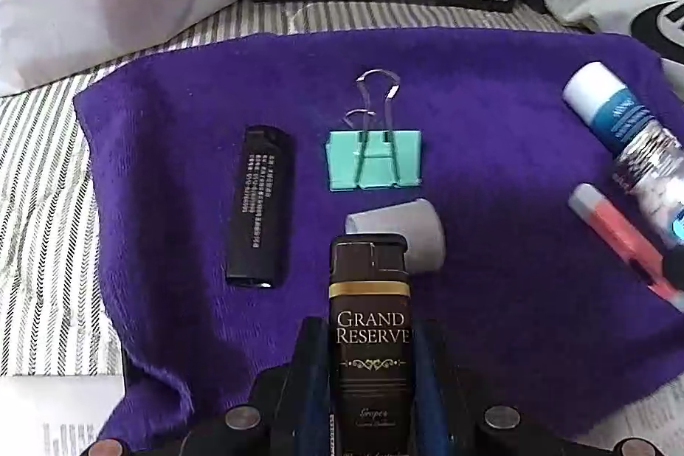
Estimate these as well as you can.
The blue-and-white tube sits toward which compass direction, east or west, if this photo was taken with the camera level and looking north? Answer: East.
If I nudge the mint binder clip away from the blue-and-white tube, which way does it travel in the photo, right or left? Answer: Left.
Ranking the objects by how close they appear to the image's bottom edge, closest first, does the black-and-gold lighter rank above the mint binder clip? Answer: Yes.
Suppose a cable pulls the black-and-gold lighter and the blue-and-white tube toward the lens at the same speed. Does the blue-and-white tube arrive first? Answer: No.
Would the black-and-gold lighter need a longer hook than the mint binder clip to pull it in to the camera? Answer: No.
